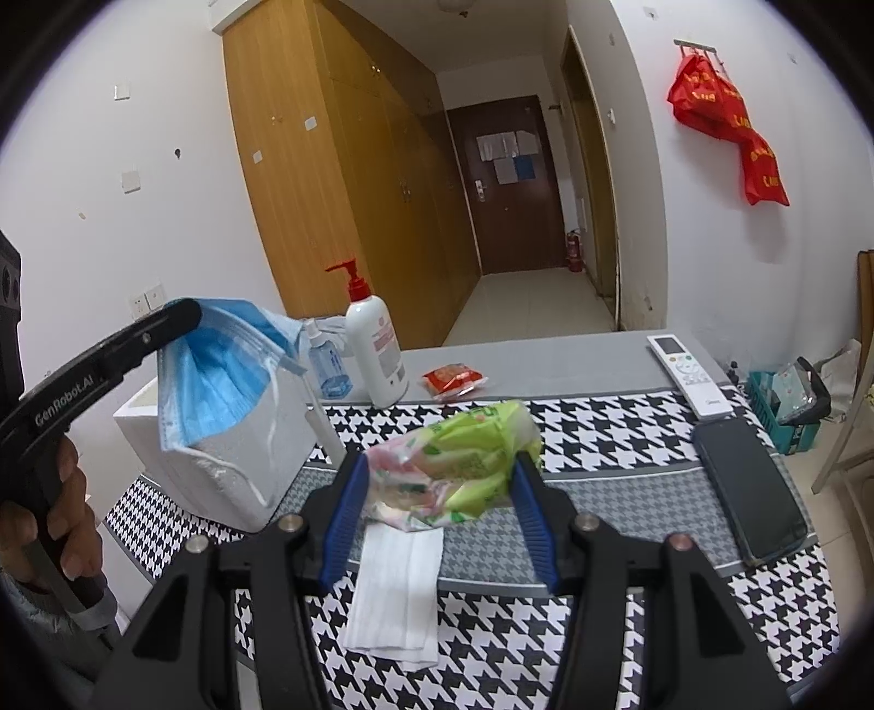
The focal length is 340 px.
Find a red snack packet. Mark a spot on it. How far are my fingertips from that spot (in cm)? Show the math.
Where the fingertips would meet: at (440, 464), depth ≈ 12.9 cm
Red snack packet: at (454, 380), depth ≈ 42.5 cm
Ahead = object depth − fingertip depth = 42.5 − 12.9 = 29.6 cm
Right of the fingertips ≈ 2.0 cm
Down from the fingertips ≈ -2.6 cm
Straight-line distance = √(ahead² + right² + down²) = √(29.6² + 2.0² + (-2.6)²) = 29.8 cm
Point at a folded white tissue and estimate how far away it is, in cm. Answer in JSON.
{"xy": [396, 590], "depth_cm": 21.5}
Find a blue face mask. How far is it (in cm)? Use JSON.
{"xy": [219, 366], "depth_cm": 16.2}
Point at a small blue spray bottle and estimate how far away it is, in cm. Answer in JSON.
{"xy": [325, 361], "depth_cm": 48.9}
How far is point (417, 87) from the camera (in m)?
2.133
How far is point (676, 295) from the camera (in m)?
1.038
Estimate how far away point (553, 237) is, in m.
3.414
